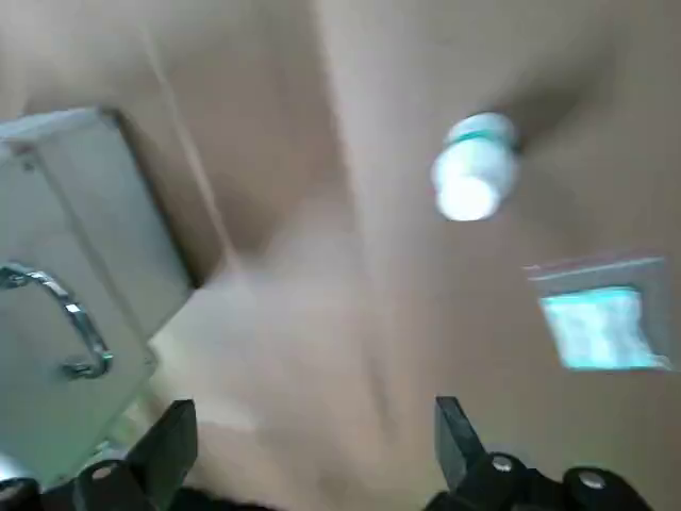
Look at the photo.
Along the approach direction, how far must the gripper still advance to reach the chrome handle near [15, 276]? -> 189 millimetres
How far left or right should I steer the arm to line up with the chrome handle near [15, 276]? -> Left 265 millimetres
